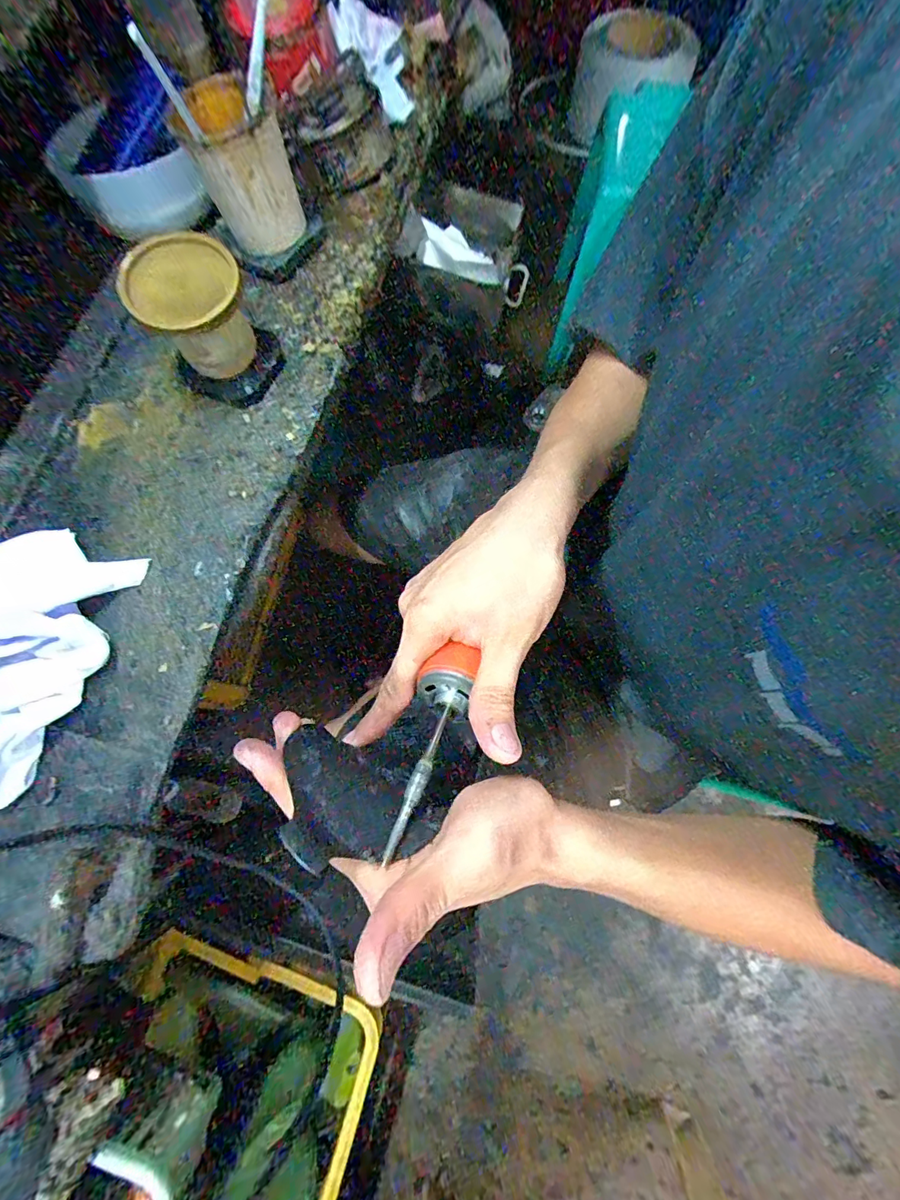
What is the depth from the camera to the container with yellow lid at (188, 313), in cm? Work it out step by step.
Edges: (206, 234), (206, 378)
Real size parallel to the image plane ≈ 13.2 cm
Size in the image = 378 − 234 = 144 px
Focal length ≈ 460 px
Depth = focal length × real size / size in the image = 460 × 13.2 / 144 = 42.2 cm
